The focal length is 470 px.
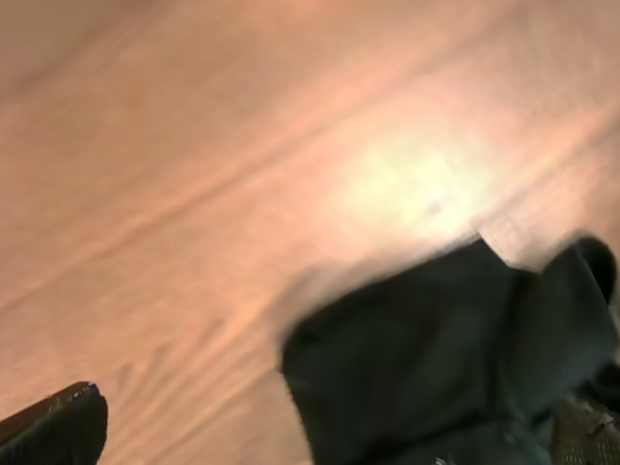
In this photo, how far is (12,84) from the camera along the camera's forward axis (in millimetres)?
406

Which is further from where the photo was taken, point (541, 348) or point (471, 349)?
point (471, 349)

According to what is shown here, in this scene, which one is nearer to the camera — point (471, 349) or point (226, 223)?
point (471, 349)

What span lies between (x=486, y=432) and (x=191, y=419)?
0.683ft

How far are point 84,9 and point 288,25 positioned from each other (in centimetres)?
17.4

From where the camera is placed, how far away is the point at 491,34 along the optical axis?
0.33 meters

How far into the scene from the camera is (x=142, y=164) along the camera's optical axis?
1.232 ft

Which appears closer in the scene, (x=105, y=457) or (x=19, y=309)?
(x=105, y=457)

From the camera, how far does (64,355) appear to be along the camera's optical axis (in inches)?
14.79

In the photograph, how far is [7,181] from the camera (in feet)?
1.31

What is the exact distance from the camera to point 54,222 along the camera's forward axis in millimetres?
388

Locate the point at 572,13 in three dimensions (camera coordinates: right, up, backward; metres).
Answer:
(0.182, 0.151, -0.317)

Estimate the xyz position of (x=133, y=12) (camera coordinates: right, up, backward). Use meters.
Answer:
(-0.141, 0.177, -0.388)

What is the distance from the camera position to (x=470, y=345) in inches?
11.20

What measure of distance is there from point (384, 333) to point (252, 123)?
183 mm

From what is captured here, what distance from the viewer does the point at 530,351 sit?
26.1 cm

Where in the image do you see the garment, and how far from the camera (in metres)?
(448, 365), 0.284 metres

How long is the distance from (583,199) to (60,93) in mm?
409
